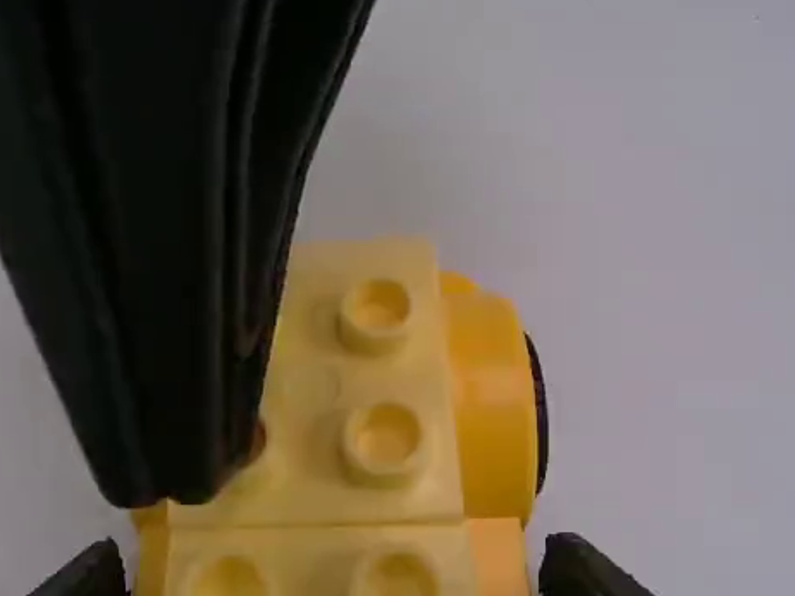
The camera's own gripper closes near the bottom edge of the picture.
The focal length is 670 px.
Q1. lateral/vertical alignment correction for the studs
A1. 0.5 centimetres right / 3.1 centimetres up

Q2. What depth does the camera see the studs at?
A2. about 7.0 centimetres

